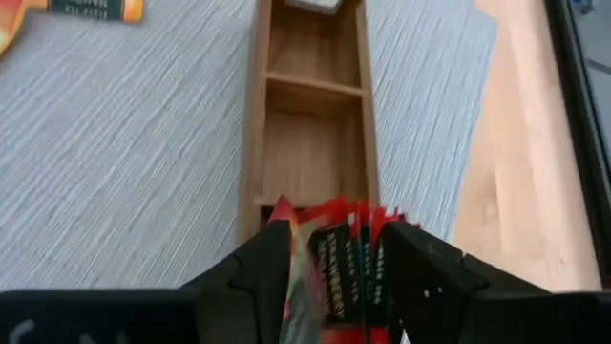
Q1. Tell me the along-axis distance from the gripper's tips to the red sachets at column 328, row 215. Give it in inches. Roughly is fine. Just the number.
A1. 1

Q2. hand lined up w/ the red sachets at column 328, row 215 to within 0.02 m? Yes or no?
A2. yes

